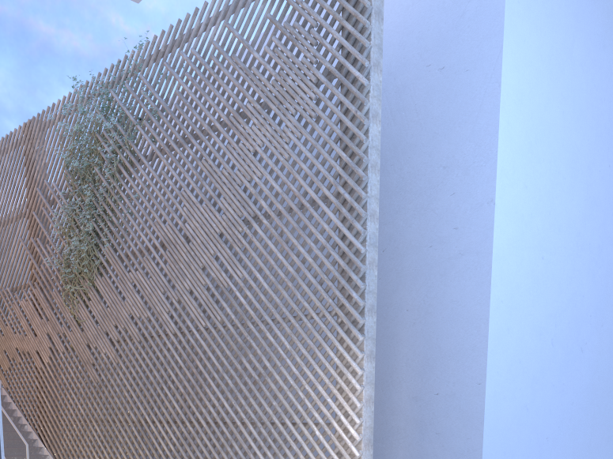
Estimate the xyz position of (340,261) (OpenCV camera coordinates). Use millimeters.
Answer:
(230, 208, 4720)

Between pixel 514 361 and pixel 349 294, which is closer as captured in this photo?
pixel 349 294

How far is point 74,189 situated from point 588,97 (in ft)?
15.5

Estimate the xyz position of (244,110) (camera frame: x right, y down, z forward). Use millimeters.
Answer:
(-465, -802, 5635)

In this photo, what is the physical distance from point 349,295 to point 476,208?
1.20 metres

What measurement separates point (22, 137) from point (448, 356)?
5.66 metres

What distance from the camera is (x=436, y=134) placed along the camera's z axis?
5698 millimetres

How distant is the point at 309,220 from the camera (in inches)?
200

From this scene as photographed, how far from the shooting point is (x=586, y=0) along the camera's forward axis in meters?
6.32

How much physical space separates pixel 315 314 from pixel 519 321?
163 centimetres

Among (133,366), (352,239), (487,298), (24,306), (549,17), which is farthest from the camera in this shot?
(24,306)

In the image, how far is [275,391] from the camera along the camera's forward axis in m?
4.89

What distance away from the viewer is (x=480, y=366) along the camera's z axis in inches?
193

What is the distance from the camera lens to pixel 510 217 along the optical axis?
5.27 m

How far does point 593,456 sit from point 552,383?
1063 mm

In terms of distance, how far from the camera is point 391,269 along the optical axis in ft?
18.9

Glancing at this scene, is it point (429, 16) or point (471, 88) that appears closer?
point (471, 88)

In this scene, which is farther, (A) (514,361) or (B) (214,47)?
(B) (214,47)

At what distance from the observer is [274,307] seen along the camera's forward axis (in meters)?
5.14

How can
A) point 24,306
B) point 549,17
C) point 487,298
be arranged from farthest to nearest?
point 24,306
point 549,17
point 487,298

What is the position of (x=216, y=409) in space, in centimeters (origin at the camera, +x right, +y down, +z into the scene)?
(-102, 189, 729)

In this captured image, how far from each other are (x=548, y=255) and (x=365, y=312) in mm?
1832

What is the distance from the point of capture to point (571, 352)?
5723 mm
